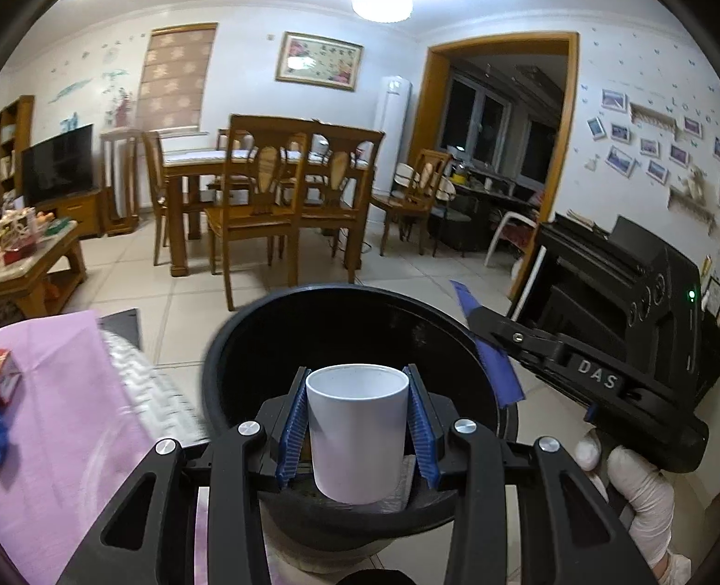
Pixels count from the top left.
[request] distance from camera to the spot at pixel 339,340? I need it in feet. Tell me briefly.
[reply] 1ft or so.
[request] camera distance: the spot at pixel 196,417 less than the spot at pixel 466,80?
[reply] yep
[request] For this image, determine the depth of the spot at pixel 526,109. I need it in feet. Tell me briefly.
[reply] 12ft or so.
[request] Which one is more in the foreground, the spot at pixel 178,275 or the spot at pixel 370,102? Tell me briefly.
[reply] The spot at pixel 178,275 sits closer.
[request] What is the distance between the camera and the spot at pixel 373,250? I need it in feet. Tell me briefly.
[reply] Its depth is about 9ft.
